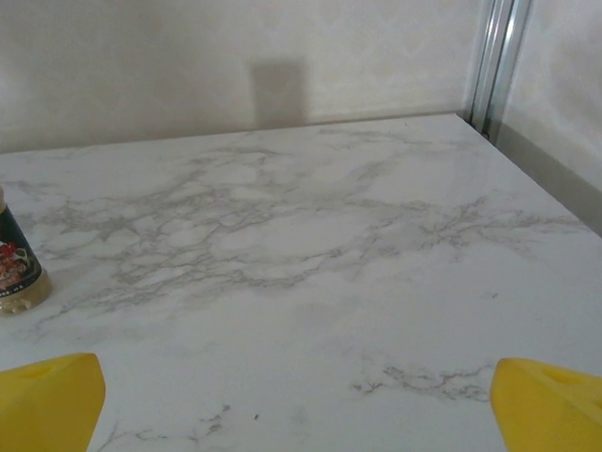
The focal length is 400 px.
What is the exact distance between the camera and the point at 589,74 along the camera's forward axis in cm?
34.3

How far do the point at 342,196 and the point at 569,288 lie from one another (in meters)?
0.18

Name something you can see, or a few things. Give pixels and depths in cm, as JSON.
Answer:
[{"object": "spice bottle", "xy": [2, 251], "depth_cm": 22.9}]

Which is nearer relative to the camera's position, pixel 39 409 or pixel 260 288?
pixel 39 409

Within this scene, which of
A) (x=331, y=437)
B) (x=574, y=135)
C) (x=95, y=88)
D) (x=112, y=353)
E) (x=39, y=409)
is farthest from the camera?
(x=95, y=88)

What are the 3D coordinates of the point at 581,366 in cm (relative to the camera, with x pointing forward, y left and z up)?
(20.8, -14.7, -7.3)

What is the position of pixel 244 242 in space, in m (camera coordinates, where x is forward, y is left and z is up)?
(0.302, 0.043, -0.013)

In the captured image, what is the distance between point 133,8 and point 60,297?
295mm

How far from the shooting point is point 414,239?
0.30m

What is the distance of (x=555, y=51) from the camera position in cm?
37.9

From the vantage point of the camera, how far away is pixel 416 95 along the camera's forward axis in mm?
481

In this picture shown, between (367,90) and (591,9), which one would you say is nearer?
(591,9)

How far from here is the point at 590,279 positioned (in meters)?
0.26

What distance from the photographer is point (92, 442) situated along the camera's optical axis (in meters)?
0.18

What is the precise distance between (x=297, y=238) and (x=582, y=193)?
272 millimetres

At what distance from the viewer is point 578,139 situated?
36.4 centimetres

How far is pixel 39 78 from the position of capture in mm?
417

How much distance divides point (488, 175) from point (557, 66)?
12.7cm
